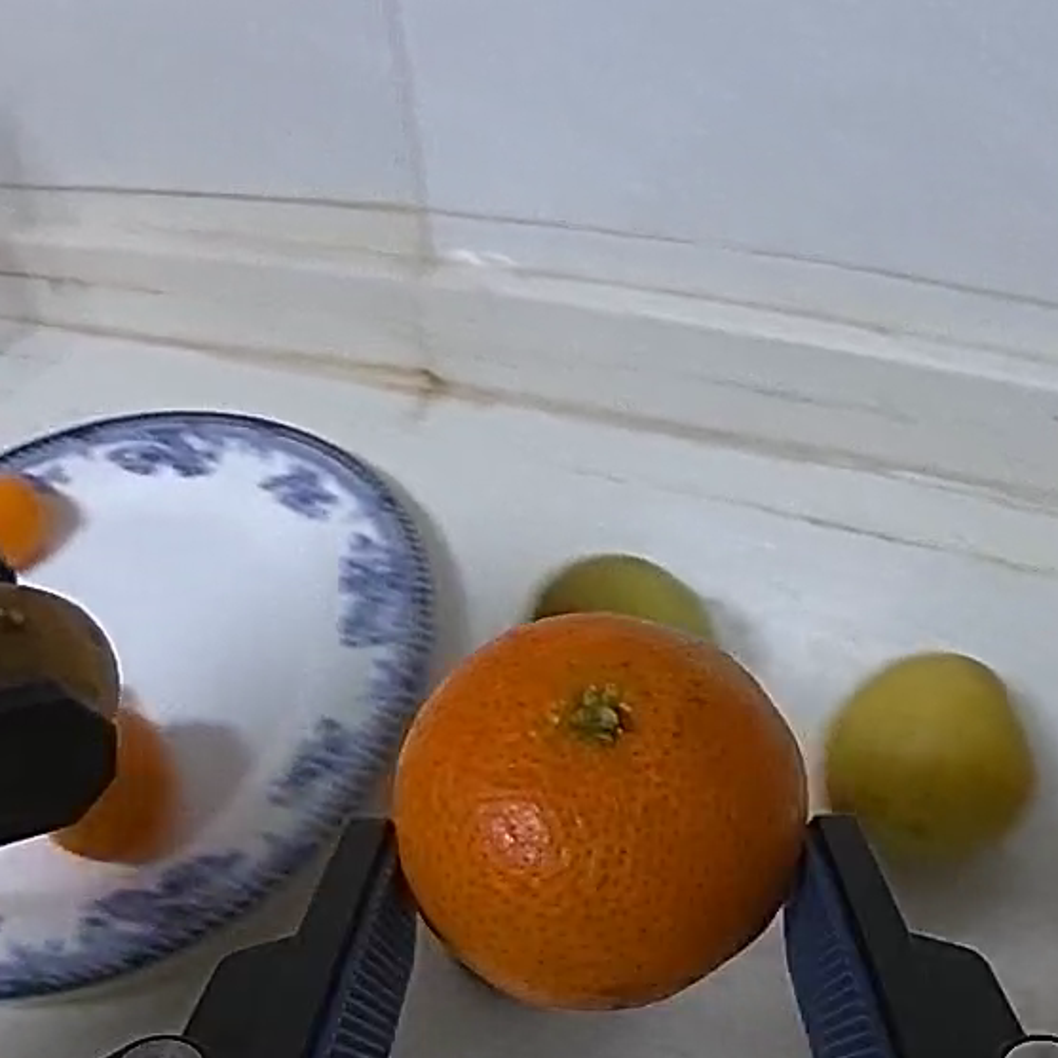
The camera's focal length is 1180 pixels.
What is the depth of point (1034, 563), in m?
0.328
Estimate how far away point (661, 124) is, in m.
0.325
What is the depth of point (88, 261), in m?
0.435
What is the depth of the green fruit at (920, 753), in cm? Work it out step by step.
Real size: about 4.4 cm
Edges: (887, 666), (960, 854)
Size in the image = sqrt((960 - 887)^2 + (854 - 666)^2) = 202 px
Distance from the camera = focal length * real size / size in the image = 1180 * 4.4 / 202 = 25.7 cm
